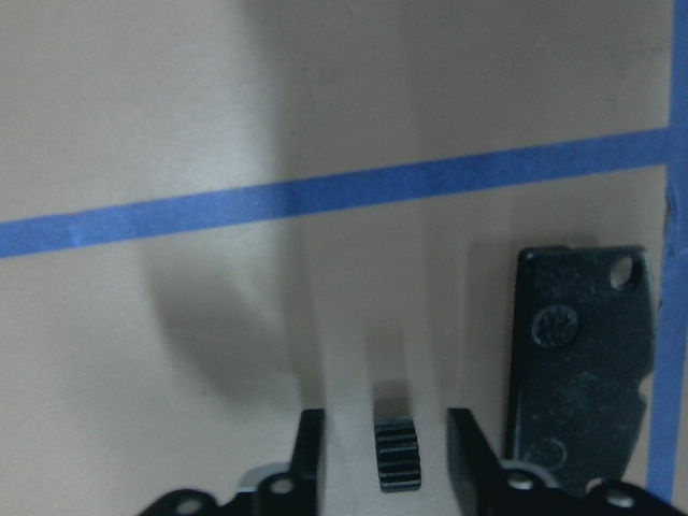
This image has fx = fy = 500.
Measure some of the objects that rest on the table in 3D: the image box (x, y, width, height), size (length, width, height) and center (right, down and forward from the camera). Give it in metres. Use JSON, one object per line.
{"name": "small black ridged block", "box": [375, 417, 46, 75], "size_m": [0.016, 0.012, 0.018], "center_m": [0.016, 0.059, 0.155]}

